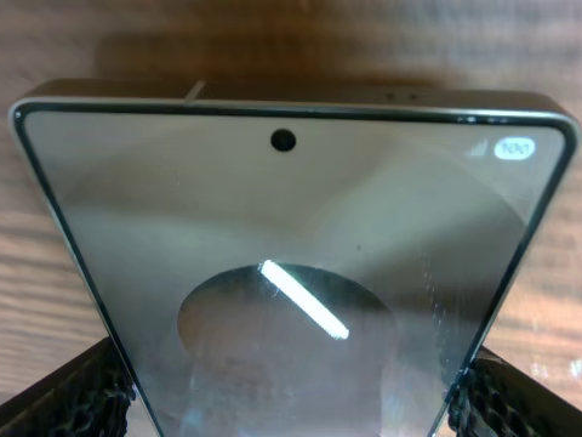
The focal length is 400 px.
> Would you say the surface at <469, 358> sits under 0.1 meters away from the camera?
Yes
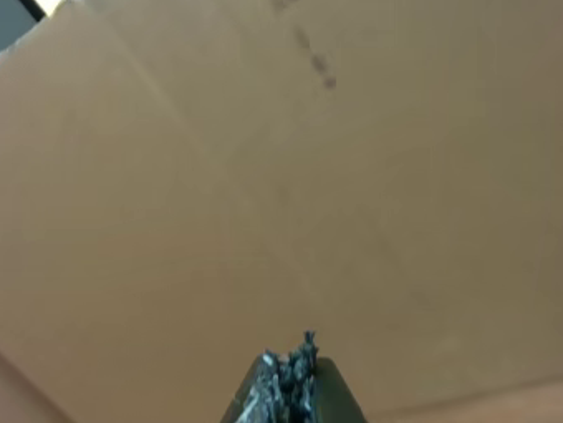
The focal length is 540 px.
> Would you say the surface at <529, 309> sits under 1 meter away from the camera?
Yes
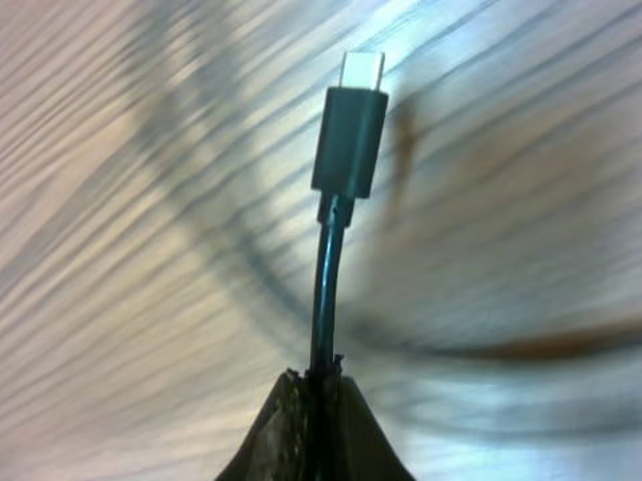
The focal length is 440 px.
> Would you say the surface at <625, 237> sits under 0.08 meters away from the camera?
No
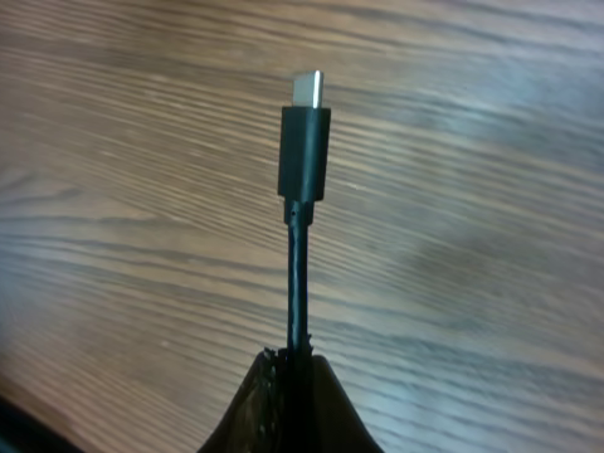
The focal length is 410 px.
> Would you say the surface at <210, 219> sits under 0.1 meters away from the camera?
No
